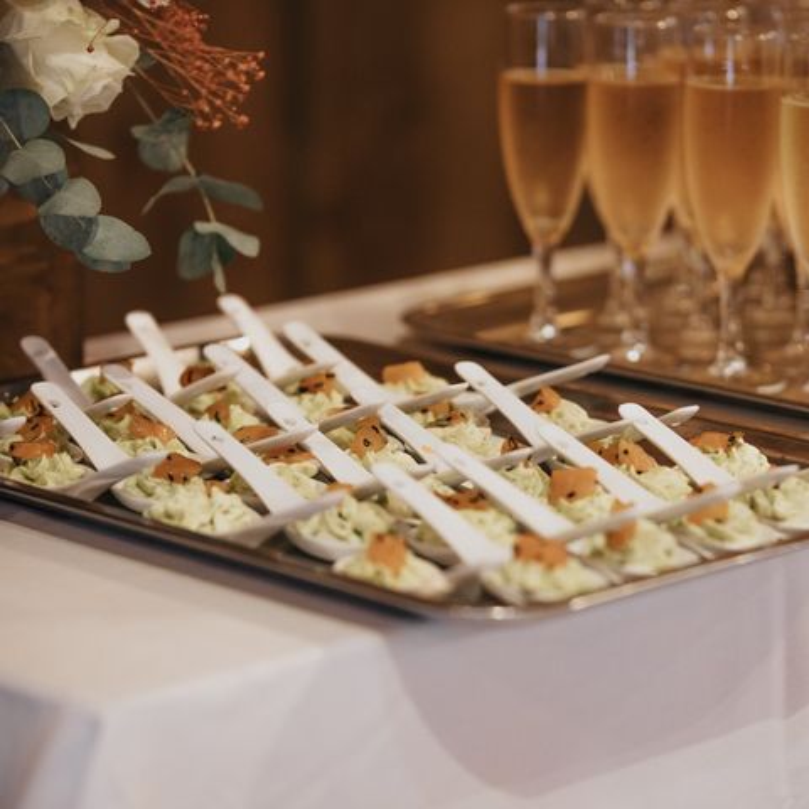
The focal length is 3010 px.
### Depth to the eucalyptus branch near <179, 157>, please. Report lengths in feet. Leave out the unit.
5

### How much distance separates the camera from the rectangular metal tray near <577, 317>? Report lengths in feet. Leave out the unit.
6

